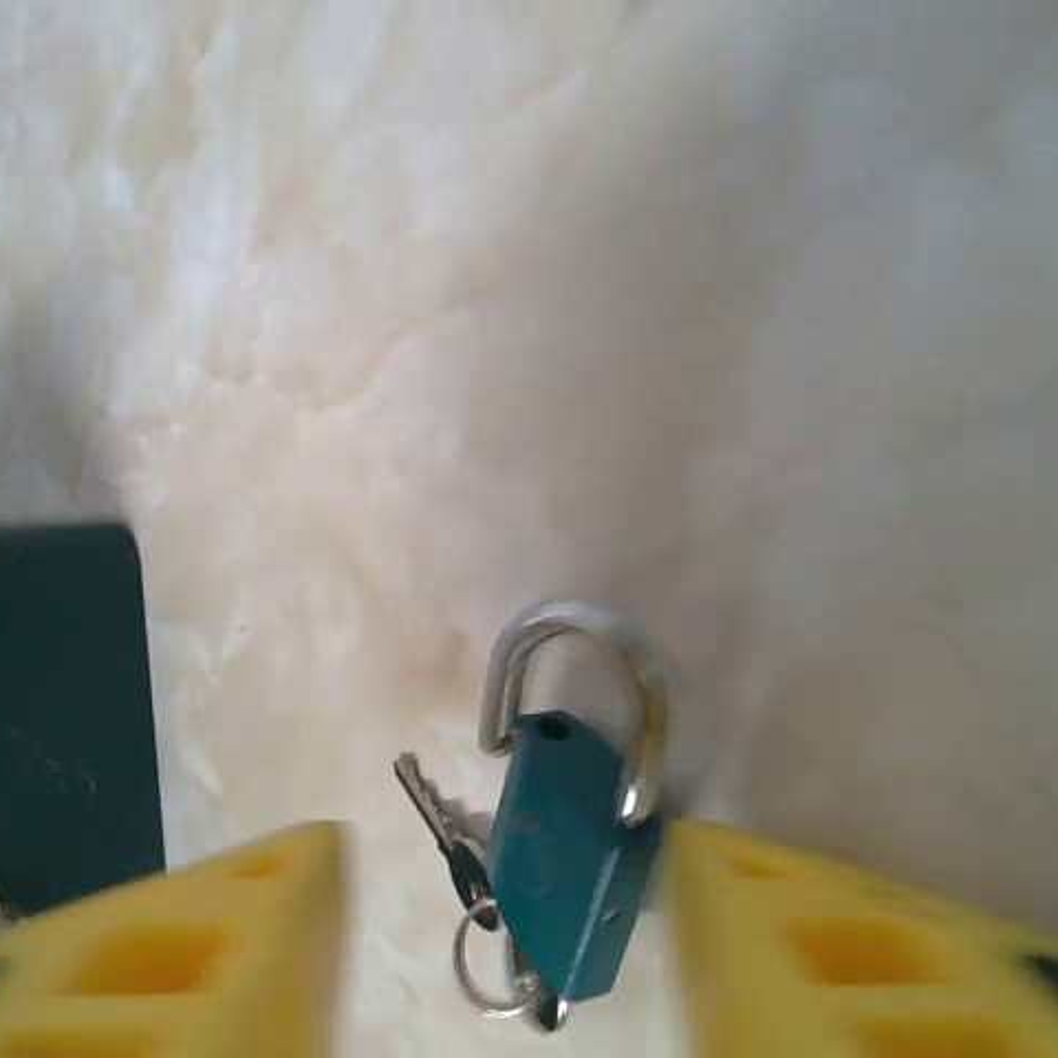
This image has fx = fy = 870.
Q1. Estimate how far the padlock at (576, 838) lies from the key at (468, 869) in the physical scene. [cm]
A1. 3.3

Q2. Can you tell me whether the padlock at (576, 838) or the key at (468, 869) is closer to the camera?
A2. padlock

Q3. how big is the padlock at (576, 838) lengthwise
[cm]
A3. 4.9

